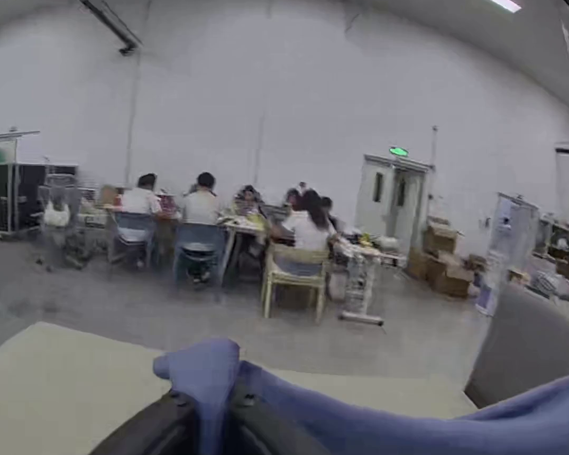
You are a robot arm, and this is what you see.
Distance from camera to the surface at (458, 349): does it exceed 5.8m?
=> Nope.
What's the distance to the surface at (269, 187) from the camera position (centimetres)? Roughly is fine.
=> 567cm.
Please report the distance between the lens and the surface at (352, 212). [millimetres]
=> 5915mm.
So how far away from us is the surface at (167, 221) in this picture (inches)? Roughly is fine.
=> 122in.
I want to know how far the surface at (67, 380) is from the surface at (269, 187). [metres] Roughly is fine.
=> 5.13m.
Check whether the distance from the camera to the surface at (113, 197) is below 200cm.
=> Nope.
